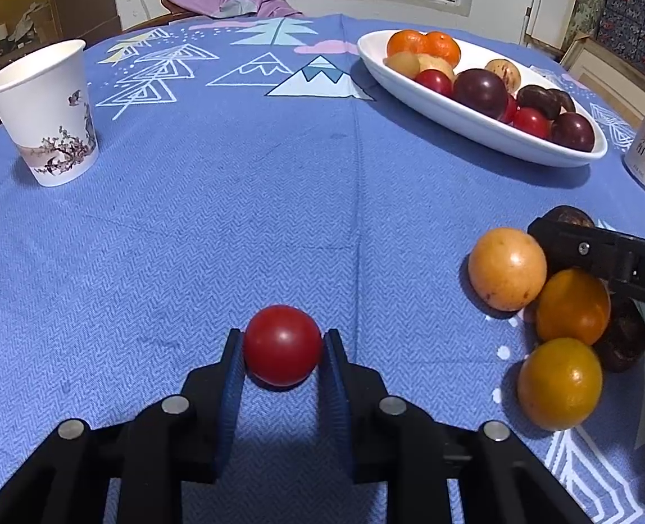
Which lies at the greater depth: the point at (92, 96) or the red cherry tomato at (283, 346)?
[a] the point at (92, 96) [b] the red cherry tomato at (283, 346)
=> [a] the point at (92, 96)
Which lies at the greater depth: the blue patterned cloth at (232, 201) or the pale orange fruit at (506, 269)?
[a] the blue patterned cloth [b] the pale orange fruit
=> [a] the blue patterned cloth
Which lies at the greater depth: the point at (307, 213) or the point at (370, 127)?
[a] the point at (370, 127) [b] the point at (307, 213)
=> [a] the point at (370, 127)
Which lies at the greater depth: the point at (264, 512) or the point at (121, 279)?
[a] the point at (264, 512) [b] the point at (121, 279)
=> [b] the point at (121, 279)
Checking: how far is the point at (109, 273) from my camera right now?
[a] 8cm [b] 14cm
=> [b] 14cm
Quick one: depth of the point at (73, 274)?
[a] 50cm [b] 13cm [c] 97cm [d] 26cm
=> [b] 13cm
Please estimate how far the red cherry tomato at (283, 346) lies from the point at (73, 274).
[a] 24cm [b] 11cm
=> [b] 11cm
